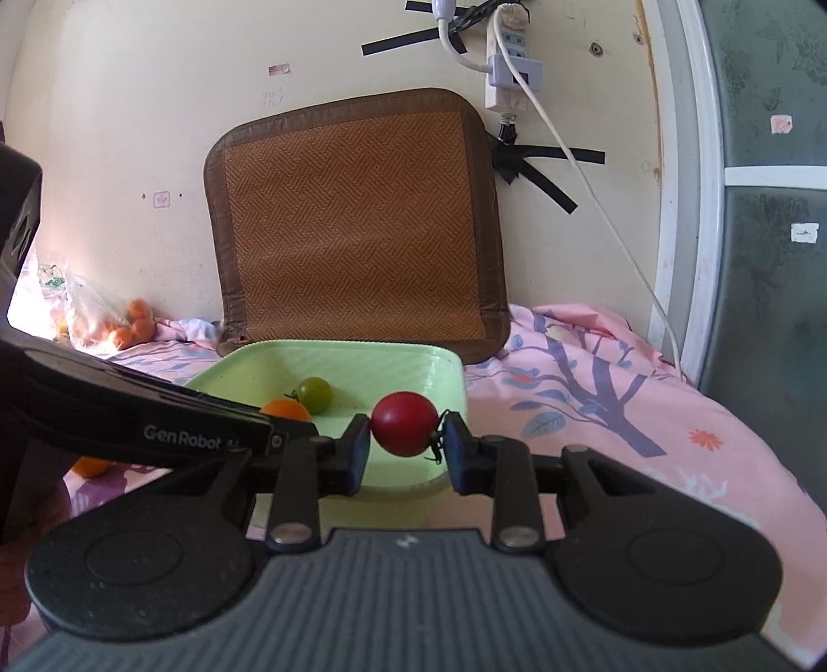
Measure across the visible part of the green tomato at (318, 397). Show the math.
Actual span ~ 2.7 cm
Opposite edges: (300, 381), (328, 406)
Apparent span = sqrt((328 - 300)**2 + (406 - 381)**2) = 38 px
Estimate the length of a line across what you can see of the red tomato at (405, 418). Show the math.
Actual span ~ 2.3 cm
Opposite edges: (389, 451), (418, 394)
Apparent span = sqrt((418 - 389)**2 + (451 - 394)**2) = 64 px
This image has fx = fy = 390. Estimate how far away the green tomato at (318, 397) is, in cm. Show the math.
Distance = focal length * actual span / apparent span = 390 * 2.7 / 38 = 27.7 cm
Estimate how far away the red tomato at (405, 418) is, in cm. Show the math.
Distance = focal length * actual span / apparent span = 390 * 2.3 / 64 = 14.0 cm
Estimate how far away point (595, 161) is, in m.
0.44
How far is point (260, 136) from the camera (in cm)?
43.2
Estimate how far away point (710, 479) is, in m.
0.18
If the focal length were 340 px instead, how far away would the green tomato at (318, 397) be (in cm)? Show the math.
Distance = focal length * actual span / apparent span = 340 * 2.7 / 38 = 24.2 cm
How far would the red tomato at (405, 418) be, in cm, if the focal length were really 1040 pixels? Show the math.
Distance = focal length * actual span / apparent span = 1040 * 2.3 / 64 = 37.4 cm
